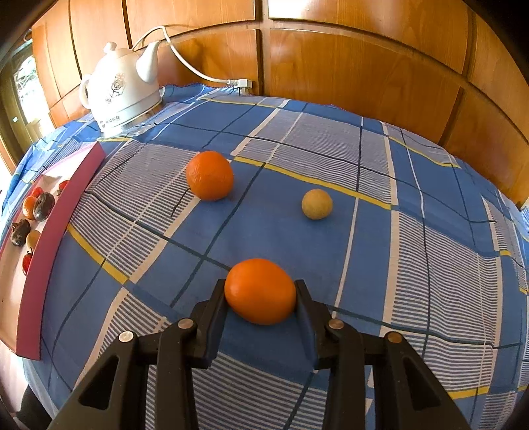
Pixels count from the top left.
Moving rightward in the image from the larger orange near 209,175, is the gripper heading away from or toward the pale yellowish round fruit near 316,204?
toward
Sorting the small orange near 260,291 and the pale yellowish round fruit near 316,204 by pixel row counted from the top, smallest first, which ends up first in the list: the small orange near 260,291 or the pale yellowish round fruit near 316,204?
the pale yellowish round fruit
Would a robot be mistaken if it reported that the pale yellowish round fruit near 316,204 appears right of the larger orange near 209,175 in the camera image?
no
Sorting objects by depth in ascending order, with depth measured from the camera, which comes first, the small orange near 260,291 or the pale yellowish round fruit near 316,204?
the small orange
